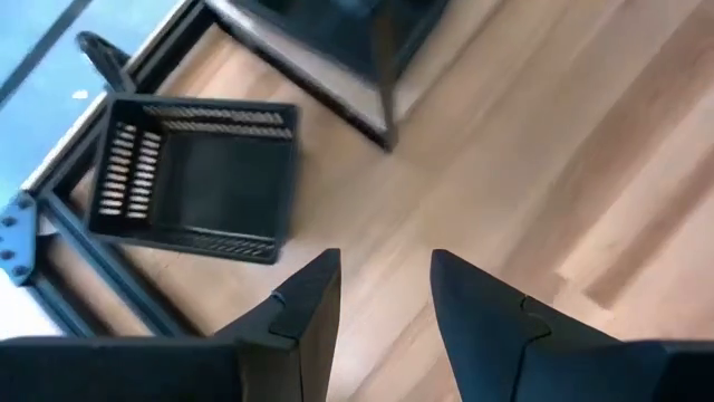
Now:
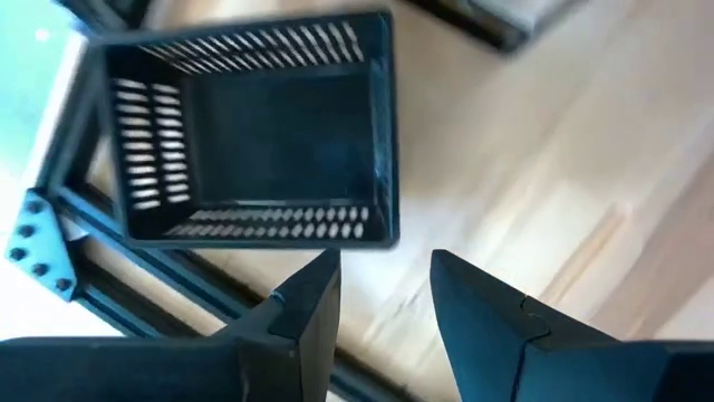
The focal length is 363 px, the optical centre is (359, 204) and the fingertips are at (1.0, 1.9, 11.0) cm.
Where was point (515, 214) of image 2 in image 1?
[390, 261]
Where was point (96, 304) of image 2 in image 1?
[42, 292]
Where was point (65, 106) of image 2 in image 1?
[75, 136]
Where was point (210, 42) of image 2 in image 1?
[190, 110]
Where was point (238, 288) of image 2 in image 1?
[161, 296]
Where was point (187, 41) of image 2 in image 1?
[176, 107]
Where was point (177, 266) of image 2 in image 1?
[117, 265]
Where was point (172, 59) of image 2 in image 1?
[163, 117]
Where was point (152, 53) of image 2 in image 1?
[149, 110]
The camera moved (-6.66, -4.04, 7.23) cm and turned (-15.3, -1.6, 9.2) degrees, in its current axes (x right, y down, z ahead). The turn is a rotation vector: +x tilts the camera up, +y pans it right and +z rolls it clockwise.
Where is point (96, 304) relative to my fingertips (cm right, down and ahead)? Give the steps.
Same point in image 1: (42, 292)
Lens distortion: small
Corrected for the turn = (42, 292) rotated by (15.3, 1.6, -9.2) degrees = (82, 238)
Parallax in y = 238 - 304 = -66 px
Pixels from centre = 238 - 204 = 34 px
Depth = (focal length × move down - pixels from centre × move ahead) / parallax = (363 × (-4.04) - 34 × 7.23) / (-66) = (-1466.52 - 245.82) / (-66) = -1712.34 / (-66) = 25.9 cm
Right of the camera ≈ -19.1 cm
Down from the camera ≈ 7.2 cm
From the fingertips = (right, down, depth) - fingertips = (-19.1, 7.2, 25.9) - (1.0, 1.9, 11.0) = (-20.1, 5.3, 14.9) cm
Between the fingers? no
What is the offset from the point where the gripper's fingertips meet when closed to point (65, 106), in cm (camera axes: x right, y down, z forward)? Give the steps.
Same point in image 1: (75, 136)
Lens distortion: small
Corrected for the turn = (75, 136) rotated by (15.3, 1.6, -9.2) degrees = (56, 81)
Parallax in y = 81 - 106 = -25 px
Pixels from centre = 81 - 204 = -123 px
Depth = (focal length × move down - pixels from centre × move ahead) / parallax = (363 × (-4.04) - (-123) × 7.23) / (-25) = (-1466.52 - (-889.29)) / (-25) = -577.23 / (-25) = 23.1 cm
Right of the camera ≈ -19.0 cm
Down from the camera ≈ -6.4 cm
From the fingertips = (right, down, depth) - fingertips = (-19.0, -6.4, 23.1) - (1.0, 1.9, 11.0) = (-20.0, -8.3, 12.1) cm
Between the fingers? no
